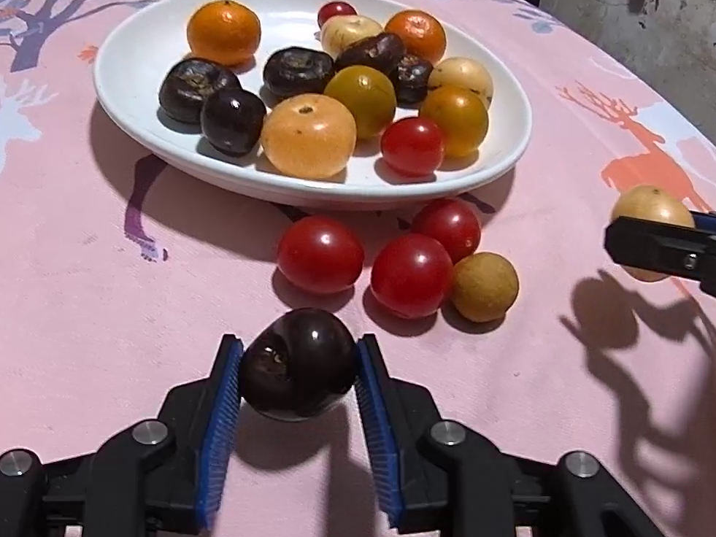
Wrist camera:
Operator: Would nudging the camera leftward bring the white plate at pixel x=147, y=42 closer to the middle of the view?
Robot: Yes.
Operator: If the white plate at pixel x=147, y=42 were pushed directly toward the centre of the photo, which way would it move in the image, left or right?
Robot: Right.
